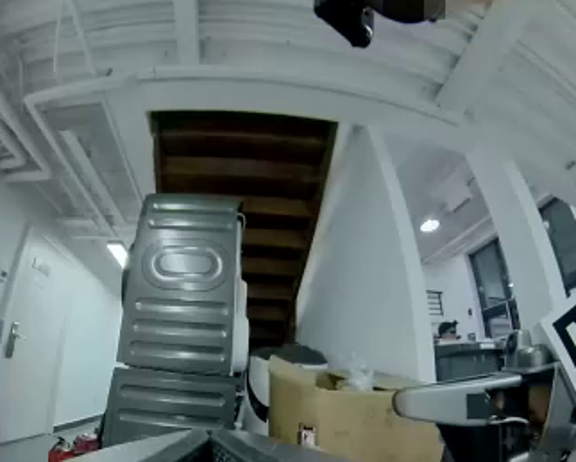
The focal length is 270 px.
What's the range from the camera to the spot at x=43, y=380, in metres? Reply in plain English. 1.72 m from the camera.
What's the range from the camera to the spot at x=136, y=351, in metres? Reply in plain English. 0.85 m from the camera.
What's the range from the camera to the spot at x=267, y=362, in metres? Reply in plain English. 1.55 m from the camera.
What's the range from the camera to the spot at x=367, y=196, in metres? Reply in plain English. 1.81 m from the camera.
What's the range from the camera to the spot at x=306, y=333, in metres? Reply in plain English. 2.53 m from the camera.
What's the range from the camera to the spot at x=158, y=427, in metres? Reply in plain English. 0.74 m from the camera.
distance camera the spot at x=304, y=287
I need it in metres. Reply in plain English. Roughly 2.74 m from the viewpoint.
